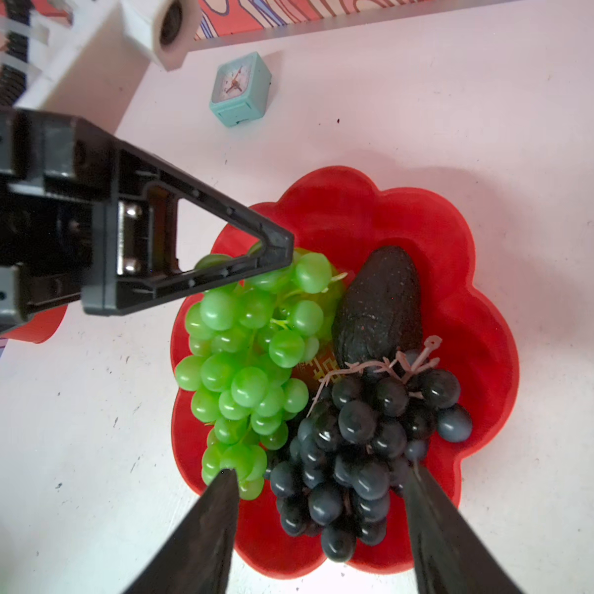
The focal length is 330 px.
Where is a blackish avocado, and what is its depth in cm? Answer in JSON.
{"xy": [377, 322], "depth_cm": 20.9}
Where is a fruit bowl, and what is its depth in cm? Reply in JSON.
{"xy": [341, 217], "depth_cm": 27.3}
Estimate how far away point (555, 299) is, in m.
0.216
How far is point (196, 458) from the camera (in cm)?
25.8
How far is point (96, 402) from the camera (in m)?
0.383
